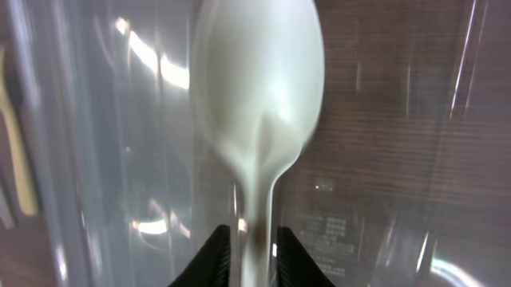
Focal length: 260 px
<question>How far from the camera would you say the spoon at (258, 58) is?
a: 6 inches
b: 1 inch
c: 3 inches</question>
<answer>a</answer>
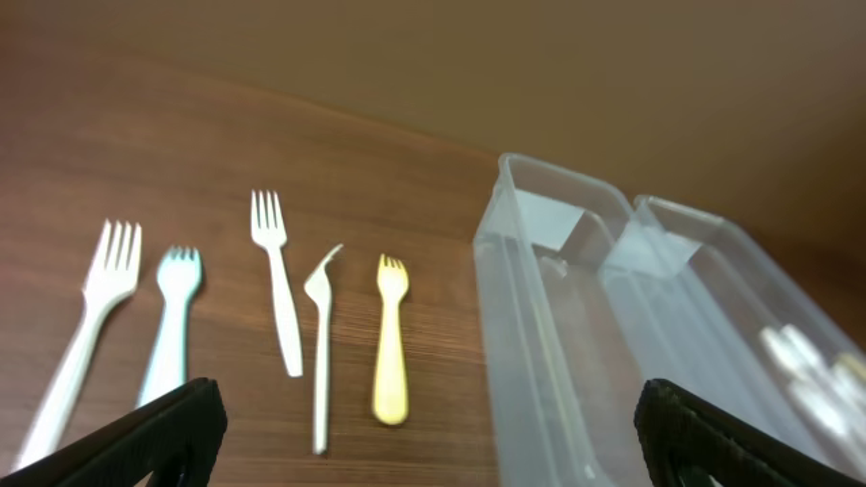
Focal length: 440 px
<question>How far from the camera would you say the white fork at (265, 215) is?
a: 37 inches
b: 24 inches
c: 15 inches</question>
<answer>c</answer>
